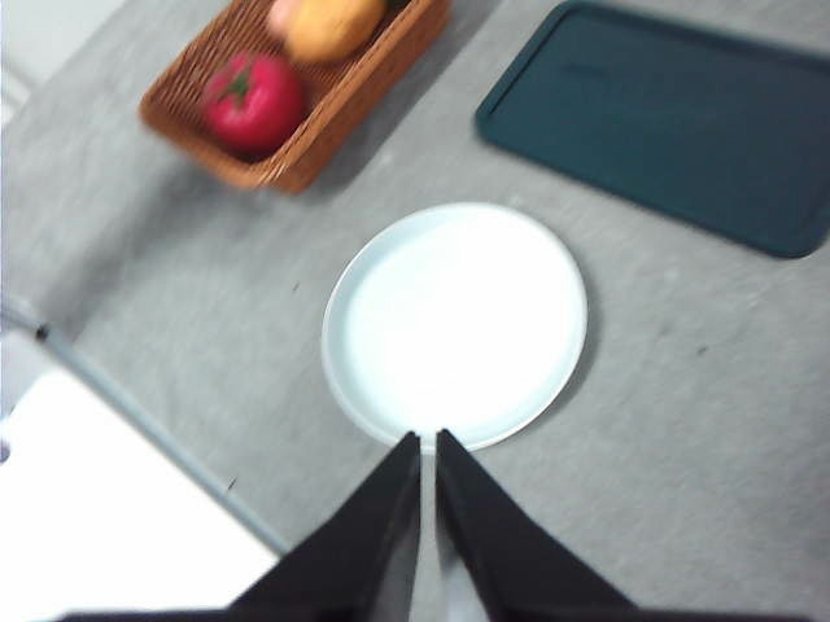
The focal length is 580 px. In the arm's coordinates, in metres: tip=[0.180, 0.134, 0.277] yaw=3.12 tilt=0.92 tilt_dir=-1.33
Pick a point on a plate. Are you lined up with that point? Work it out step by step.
Plate: at (457, 318)
Where the gripper would land if lowered straight down: (567, 565)
Error right in the picture ≈ -0.057 m
Error up in the picture ≈ 0.161 m
Picture right, in the arm's axes = (cos(yaw), sin(yaw)) = (cos(3.12), sin(3.12)) = (-1.000, 0.022)
Picture up, in the arm's axes = (-sin(yaw), cos(yaw)) = (-0.022, -1.000)
Move = error right * picture right + error up * picture up = -0.057 * (-1.000, 0.022) + 0.161 * (-0.022, -1.000) = (0.053, -0.162) m
Goal = tip + move = (0.180, 0.134) + (0.053, -0.162) = (0.233, -0.028) m
Distance to move = sqrt(0.053^2 + (-0.162)^2) = 0.170 m
Lined up (within 0.02 m)? 0.170 >= 0.02, so no
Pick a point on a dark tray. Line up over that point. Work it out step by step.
Dark tray: at (695, 123)
Where the gripper would land if lowered straight down: (567, 565)
Error right in the picture ≈ 0.124 m
Error up in the picture ≈ 0.289 m
Picture right, in the arm's axes = (cos(yaw), sin(yaw)) = (cos(3.12), sin(3.12)) = (-1.000, 0.022)
Picture up, in the arm's axes = (-sin(yaw), cos(yaw)) = (-0.022, -1.000)
Move = error right * picture right + error up * picture up = 0.124 * (-1.000, 0.022) + 0.289 * (-0.022, -1.000) = (-0.130, -0.286) m
Goal = tip + move = (0.180, 0.134) + (-0.130, -0.286) = (0.050, -0.152) m
Distance to move = sqrt((-0.130)^2 + (-0.286)^2) = 0.314 m
Lined up before moving (within 0.02 m)? 0.314 >= 0.02, so no
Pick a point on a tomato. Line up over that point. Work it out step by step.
Tomato: at (252, 100)
Where the gripper would land if lowered straight down: (567, 565)
Error right in the picture ≈ -0.208 m
Error up in the picture ≈ 0.351 m
Picture right, in the arm's axes = (cos(yaw), sin(yaw)) = (cos(3.12), sin(3.12)) = (-1.000, 0.022)
Picture up, in the arm's axes = (-sin(yaw), cos(yaw)) = (-0.022, -1.000)
Move = error right * picture right + error up * picture up = -0.208 * (-1.000, 0.022) + 0.351 * (-0.022, -1.000) = (0.200, -0.356) m
Goal = tip + move = (0.180, 0.134) + (0.200, -0.356) = (0.380, -0.222) m
Distance to move = sqrt(0.200^2 + (-0.356)^2) = 0.408 m
Lined up before moving (within 0.02 m)? 0.408 >= 0.02, so no
